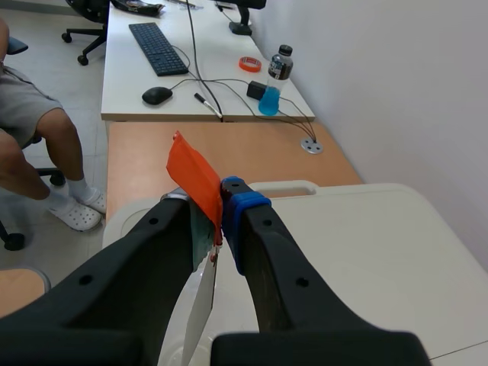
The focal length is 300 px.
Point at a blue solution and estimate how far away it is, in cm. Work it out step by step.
Location: (270, 101)
Edges: (266, 114), (273, 87)
Apparent span = √((273 − 266)² + (114 − 87)²) = 28 px
Real span ≈ 9.0 cm
Depth = focal length × real span / apparent span = 300 × 9.0 / 28 = 96.4 cm
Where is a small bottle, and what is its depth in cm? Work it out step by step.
Location: (282, 62)
Edges: (266, 115), (287, 45)
Apparent span = √((287 − 266)² + (115 − 45)²) = 73 px
Real span ≈ 22.5 cm
Depth = focal length × real span / apparent span = 300 × 22.5 / 73 = 92.5 cm
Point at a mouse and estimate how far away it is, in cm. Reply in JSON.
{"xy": [155, 95], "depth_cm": 89.5}
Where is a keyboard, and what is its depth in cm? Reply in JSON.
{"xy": [158, 49], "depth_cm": 110.1}
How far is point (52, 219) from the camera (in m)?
1.38
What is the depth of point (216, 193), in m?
0.12
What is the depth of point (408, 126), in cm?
72.5
